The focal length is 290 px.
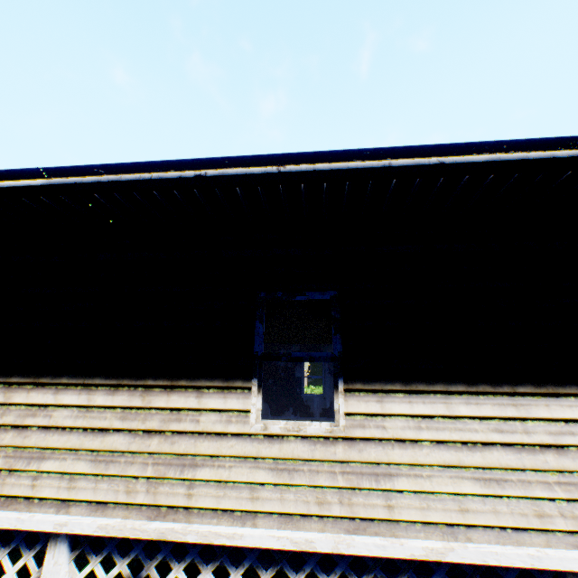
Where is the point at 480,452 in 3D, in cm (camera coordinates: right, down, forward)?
(193, 165, 292)

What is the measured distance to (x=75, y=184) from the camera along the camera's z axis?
296cm

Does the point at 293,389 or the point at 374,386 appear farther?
the point at 293,389

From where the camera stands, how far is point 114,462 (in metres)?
3.22

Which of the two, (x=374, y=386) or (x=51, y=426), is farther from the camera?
(x=51, y=426)

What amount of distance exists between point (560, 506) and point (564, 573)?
523 mm

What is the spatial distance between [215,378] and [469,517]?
2897 mm

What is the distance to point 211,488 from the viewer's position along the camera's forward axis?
305 cm

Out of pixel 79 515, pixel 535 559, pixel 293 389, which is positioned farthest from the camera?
pixel 293 389

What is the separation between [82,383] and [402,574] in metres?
4.01

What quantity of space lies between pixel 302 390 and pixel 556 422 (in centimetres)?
1057

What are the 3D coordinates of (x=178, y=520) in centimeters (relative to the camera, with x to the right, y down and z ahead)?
(-114, 240, 299)

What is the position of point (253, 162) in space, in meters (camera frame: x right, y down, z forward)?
(-0.34, -1.20, 2.73)

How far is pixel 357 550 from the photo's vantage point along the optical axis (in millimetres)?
2682

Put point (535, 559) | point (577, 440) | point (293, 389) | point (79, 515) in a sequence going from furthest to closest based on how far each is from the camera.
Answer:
1. point (293, 389)
2. point (79, 515)
3. point (577, 440)
4. point (535, 559)

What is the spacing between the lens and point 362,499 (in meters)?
2.89

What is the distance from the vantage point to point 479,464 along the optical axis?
9.47ft

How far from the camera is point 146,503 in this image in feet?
10.1

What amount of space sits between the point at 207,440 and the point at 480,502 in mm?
2816

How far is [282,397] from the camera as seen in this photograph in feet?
41.7

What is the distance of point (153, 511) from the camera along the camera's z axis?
9.96ft

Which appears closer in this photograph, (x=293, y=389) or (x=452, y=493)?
(x=452, y=493)

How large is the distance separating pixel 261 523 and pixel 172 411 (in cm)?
149
